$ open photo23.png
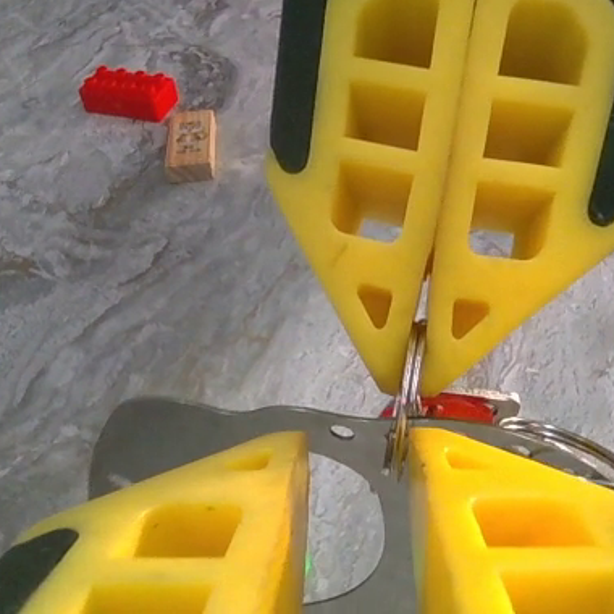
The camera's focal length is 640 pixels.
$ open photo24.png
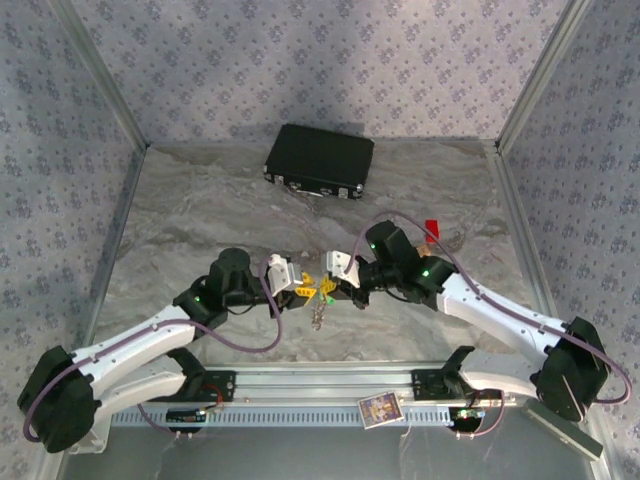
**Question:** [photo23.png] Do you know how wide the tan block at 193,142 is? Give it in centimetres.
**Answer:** 3.2 centimeters or so.

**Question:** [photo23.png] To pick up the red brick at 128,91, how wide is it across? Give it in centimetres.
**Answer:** Looks like 3.5 centimeters.

